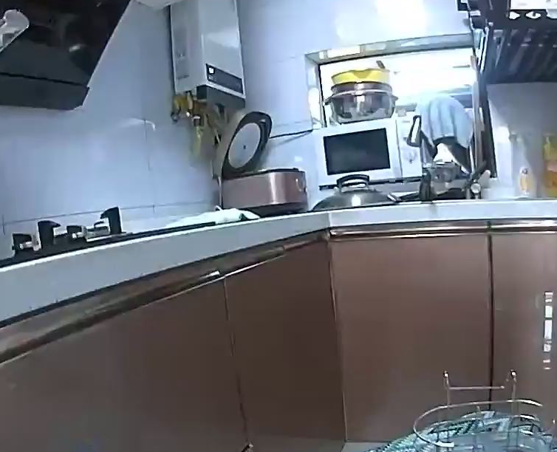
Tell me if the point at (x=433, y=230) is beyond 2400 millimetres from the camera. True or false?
false
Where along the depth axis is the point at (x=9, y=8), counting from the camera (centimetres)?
about 75.0 centimetres
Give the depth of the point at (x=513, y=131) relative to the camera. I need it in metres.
about 1.555 metres
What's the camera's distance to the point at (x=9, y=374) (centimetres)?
about 34.4 centimetres
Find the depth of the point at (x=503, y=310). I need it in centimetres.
about 110.9 centimetres
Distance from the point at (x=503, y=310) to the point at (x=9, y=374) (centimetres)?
about 115.3 centimetres
